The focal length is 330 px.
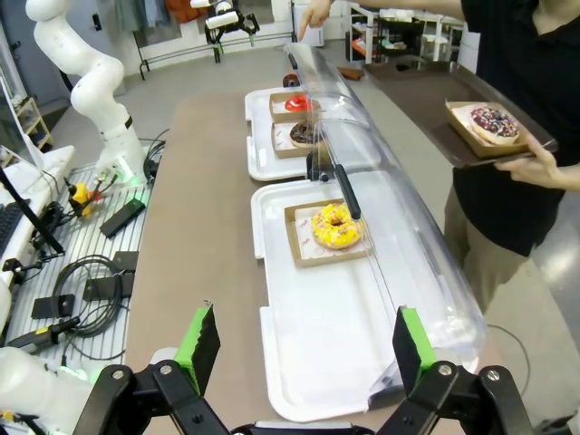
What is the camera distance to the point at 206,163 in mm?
800

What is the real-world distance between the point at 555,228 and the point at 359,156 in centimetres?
197.6

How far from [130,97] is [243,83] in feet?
4.427

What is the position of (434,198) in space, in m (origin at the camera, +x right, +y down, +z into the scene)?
(0.868, -0.168, 1.856)

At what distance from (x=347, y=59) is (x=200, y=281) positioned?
11.761ft

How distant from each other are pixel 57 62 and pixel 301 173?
0.768 meters

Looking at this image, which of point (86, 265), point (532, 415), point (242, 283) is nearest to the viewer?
point (242, 283)

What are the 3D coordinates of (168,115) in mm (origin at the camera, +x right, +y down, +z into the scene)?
(-1129, -1016, 2775)

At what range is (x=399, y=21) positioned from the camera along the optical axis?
2470 millimetres

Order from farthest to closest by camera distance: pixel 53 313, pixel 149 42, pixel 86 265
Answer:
pixel 149 42 → pixel 86 265 → pixel 53 313

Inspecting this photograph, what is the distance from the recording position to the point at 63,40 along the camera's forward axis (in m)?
0.650

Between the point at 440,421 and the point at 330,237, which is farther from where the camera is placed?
the point at 330,237

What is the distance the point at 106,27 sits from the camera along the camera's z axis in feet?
9.118

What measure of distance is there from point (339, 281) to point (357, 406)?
21.0cm

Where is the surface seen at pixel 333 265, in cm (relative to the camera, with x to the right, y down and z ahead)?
(7.3, 6.9, 56.0)

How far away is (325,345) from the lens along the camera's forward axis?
0.465 m

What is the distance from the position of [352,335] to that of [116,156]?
0.898 m

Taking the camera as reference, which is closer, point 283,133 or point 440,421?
point 440,421

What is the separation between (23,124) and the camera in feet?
7.869

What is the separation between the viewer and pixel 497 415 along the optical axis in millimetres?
70

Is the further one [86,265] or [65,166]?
[65,166]

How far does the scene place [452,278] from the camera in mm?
367

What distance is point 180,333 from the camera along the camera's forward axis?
1.638 feet
